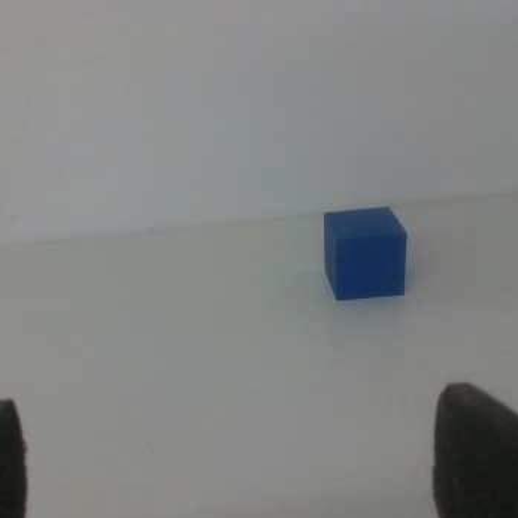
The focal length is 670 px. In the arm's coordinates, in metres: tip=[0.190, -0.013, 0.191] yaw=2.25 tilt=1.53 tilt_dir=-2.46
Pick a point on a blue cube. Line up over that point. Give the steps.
Blue cube: at (364, 233)
Spot straight below the gripper: below the image
Offset right in the image ≈ 0.098 m
Offset up in the image ≈ 0.349 m
Image right, in the arm's axes = (cos(yaw), sin(yaw)) = (cos(2.25), sin(2.25)) = (-0.628, 0.778)
Image up, in the arm's axes = (-sin(yaw), cos(yaw)) = (-0.778, -0.628)
Move = offset right × image right + offset up × image up = 0.098 × (-0.628, 0.778) + 0.349 × (-0.778, -0.628) = (-0.333, -0.143) m
New position = tip + move = (0.190, -0.013) + (-0.333, -0.143) = (-0.143, -0.156) m
Length of the move = √((-0.333)² + (-0.143)²) = 0.362 m
Lined up already (within 0.02 m)? 0.362 ≥ 0.02, so no
